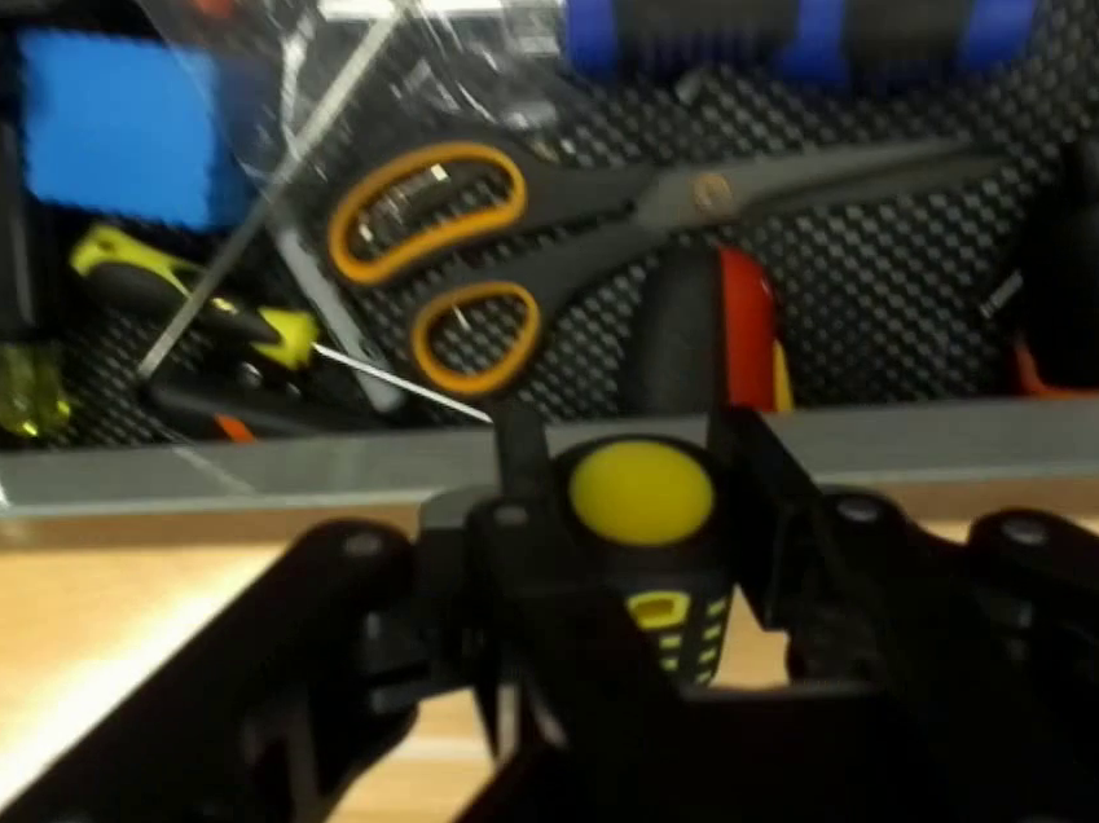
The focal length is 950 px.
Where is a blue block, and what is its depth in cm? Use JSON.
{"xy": [117, 128], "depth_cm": 30.0}
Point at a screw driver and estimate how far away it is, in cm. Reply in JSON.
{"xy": [645, 528], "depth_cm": 14.1}
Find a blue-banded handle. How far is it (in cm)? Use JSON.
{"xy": [805, 29], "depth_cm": 26.9}
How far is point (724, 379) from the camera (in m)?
0.298
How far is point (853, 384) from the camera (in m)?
0.334
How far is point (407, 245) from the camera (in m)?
0.326
